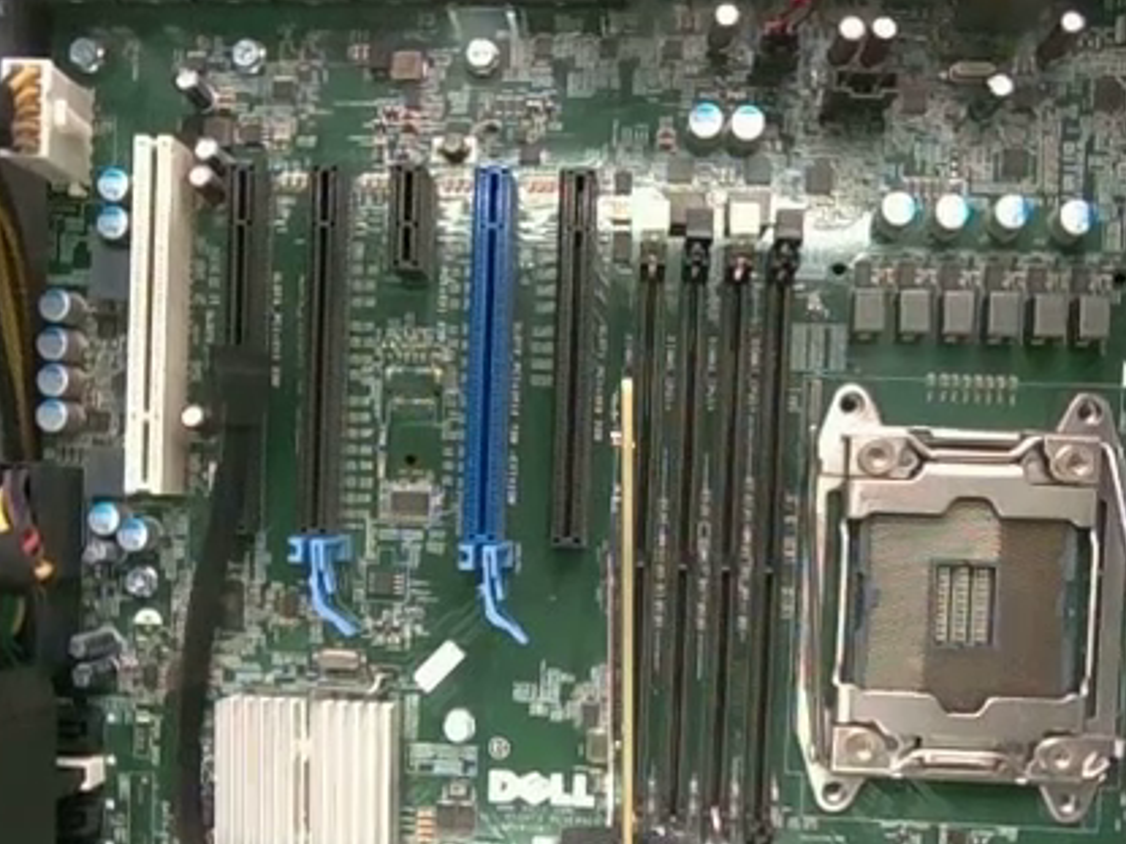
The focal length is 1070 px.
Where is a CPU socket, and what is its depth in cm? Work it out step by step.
Pixel: (961, 603)
Opposite edges: (954, 780), (970, 433)
Apparent span = √((970 - 954)² + (780 - 433)²) = 347 px
Physical span ≈ 8.3 cm
Depth = focal length · physical span / apparent span = 1070 · 8.3 / 347 = 25.6 cm
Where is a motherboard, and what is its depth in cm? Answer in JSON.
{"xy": [774, 422], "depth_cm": 25.7}
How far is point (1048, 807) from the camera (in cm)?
25.6
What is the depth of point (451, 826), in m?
0.27
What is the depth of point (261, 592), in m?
0.27
